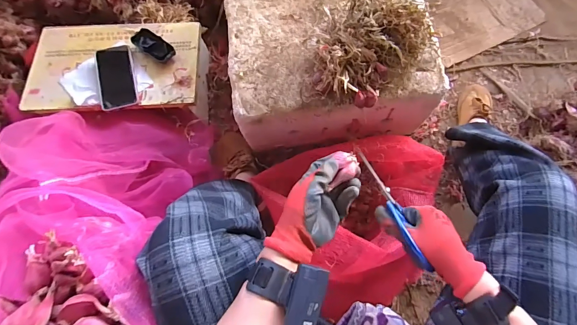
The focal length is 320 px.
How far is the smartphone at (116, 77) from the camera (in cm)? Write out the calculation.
Opposite edges: (111, 47), (120, 108)
Actual size parallel to the image plane ≈ 14.3 cm
Size in pixels = √((120 − 111)² + (108 − 47)²) = 62 px
Distance = focal length × actual size ÷ size in pixels = 320 × 14.3 ÷ 62 = 73.8 cm
